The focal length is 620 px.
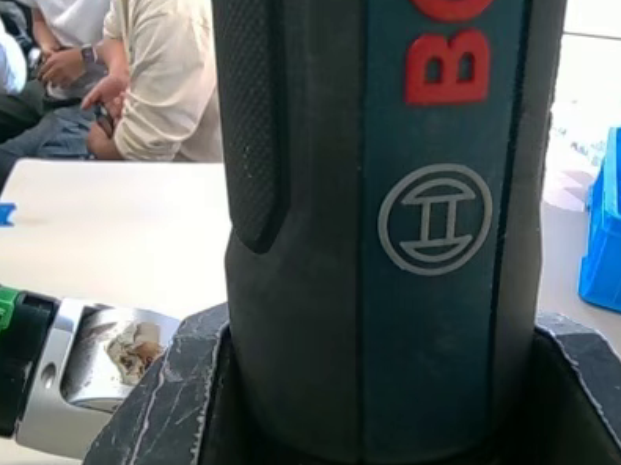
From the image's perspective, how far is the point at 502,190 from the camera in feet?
0.20

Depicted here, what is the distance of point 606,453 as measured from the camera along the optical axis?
0.06 meters

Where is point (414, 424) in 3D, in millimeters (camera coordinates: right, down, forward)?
(11, 21, 67)

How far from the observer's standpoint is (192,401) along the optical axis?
0.07 metres

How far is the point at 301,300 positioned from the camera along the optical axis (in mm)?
63

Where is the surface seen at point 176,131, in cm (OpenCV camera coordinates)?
(-22.3, -17.0, 103.9)

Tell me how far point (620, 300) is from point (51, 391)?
0.41 m

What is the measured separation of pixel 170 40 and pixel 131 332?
81.9cm

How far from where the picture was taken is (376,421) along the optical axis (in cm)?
6.6

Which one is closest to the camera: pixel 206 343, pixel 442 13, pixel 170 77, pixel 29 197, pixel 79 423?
pixel 442 13

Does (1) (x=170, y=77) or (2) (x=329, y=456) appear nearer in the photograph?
(2) (x=329, y=456)

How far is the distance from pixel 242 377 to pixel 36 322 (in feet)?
0.64

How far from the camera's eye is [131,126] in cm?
103.9

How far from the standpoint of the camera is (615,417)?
61 mm

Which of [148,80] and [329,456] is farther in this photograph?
[148,80]

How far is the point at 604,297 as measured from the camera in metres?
0.47

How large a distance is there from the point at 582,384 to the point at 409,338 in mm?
21

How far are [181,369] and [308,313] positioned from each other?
1.8 centimetres

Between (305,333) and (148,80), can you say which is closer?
(305,333)

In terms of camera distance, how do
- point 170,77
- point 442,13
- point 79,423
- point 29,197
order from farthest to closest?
point 170,77
point 29,197
point 79,423
point 442,13

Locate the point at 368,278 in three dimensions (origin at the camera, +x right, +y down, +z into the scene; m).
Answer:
(0.006, 0.005, 0.060)

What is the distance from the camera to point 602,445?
0.195ft
